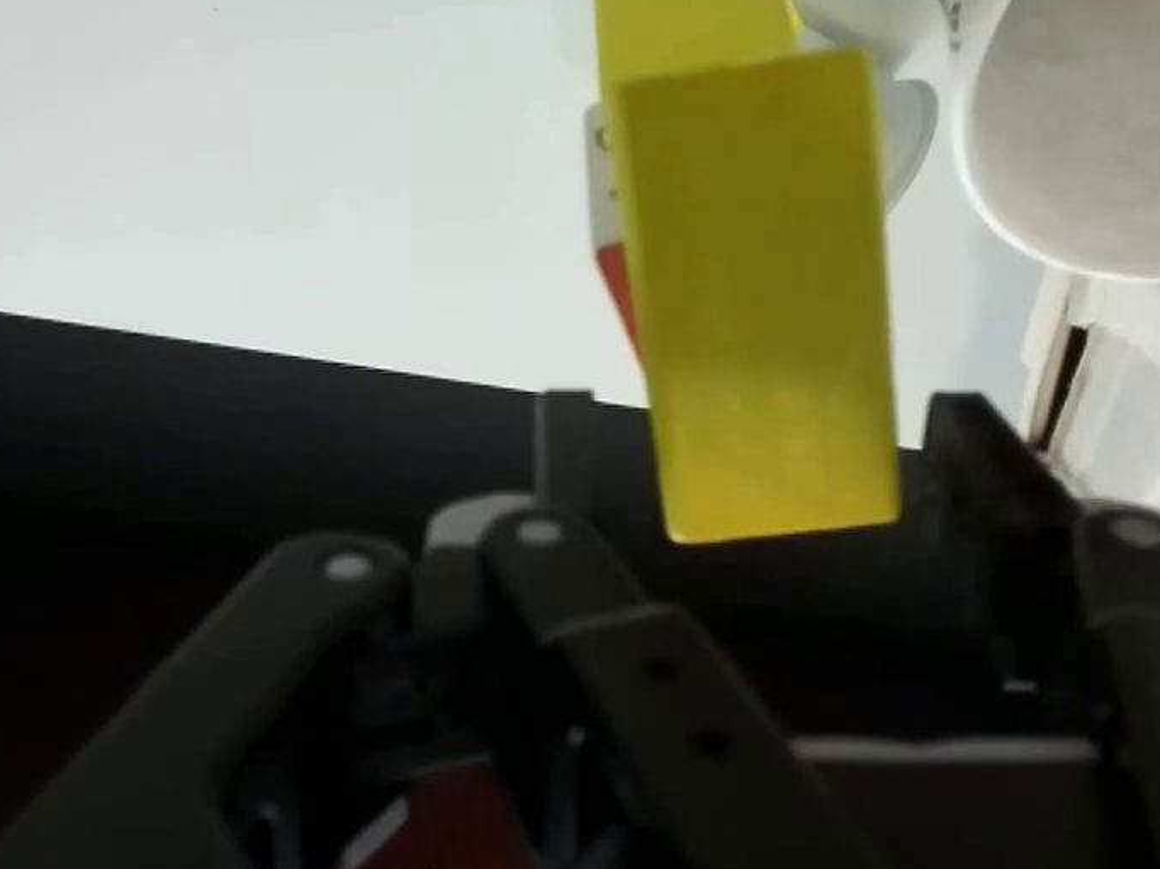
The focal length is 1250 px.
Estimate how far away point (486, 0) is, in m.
0.298
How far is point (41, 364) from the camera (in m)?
0.680
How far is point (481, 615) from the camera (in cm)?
11.8
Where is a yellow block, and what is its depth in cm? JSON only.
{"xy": [766, 297], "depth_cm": 14.5}
